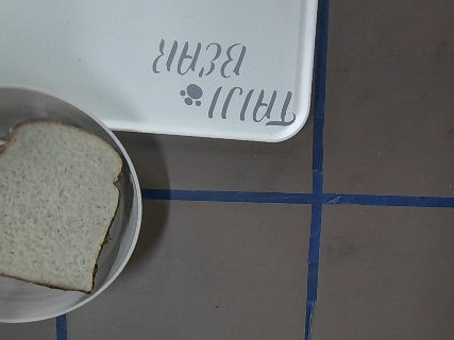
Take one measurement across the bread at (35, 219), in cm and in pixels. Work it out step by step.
Real span ≈ 14.0 cm
Endpoints: (18, 278), (65, 124)
Span in the image = √((65 - 18)² + (278 - 124)²) = 161 px
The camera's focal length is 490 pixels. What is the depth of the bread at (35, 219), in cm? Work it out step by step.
Distance = focal length × real span / span in the image = 490 × 14.0 / 161 = 42.6 cm
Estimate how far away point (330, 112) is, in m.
0.46
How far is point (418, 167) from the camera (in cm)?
47.2
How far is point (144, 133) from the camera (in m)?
0.46
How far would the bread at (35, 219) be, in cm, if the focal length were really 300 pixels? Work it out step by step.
Distance = focal length × real span / span in the image = 300 × 14.0 / 161 = 26.1 cm
